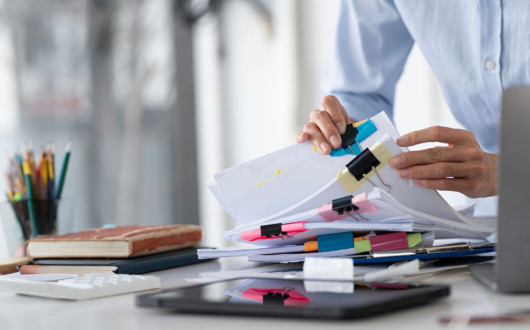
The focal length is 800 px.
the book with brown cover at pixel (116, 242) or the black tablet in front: black tablet
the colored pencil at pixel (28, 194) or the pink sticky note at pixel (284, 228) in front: pink sticky note
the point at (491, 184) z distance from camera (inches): 36.4
